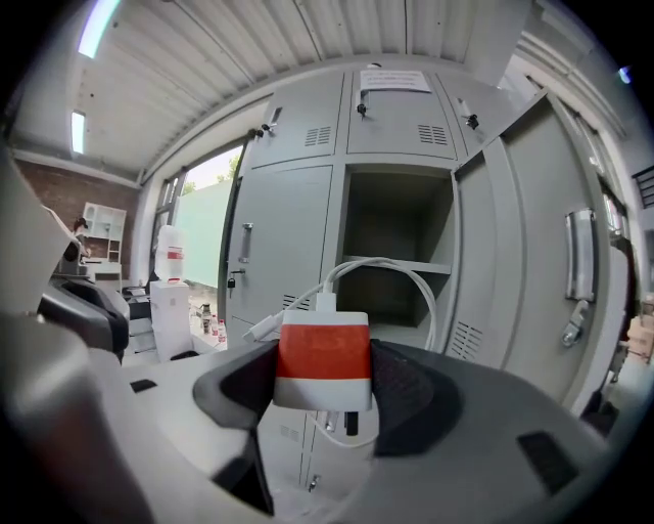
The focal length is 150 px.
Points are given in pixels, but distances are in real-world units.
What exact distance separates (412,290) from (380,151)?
1.775 feet

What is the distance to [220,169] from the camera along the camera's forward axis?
5.115 ft

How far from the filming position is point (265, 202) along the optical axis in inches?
14.77

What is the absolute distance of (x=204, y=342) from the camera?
102.1 cm

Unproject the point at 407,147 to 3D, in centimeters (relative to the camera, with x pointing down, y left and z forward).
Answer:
(-26.6, -18.3, 28.1)

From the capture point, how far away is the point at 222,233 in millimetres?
1334

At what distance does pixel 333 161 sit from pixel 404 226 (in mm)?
459

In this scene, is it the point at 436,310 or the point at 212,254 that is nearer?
the point at 436,310

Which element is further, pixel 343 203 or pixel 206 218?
pixel 206 218

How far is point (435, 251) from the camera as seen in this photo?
15.95 inches

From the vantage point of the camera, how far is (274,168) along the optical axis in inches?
14.69

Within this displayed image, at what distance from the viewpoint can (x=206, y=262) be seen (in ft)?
4.92

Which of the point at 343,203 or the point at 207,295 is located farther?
the point at 207,295

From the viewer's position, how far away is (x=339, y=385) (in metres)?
0.07

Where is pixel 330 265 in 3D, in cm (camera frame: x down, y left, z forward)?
(0.3, -0.7, 32.2)

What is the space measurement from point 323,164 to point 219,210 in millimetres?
1688

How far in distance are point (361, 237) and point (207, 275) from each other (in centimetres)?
171.3

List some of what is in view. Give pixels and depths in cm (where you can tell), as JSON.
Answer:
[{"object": "charger", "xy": [324, 357], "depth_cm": 7.8}, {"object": "cable", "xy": [430, 301]}]
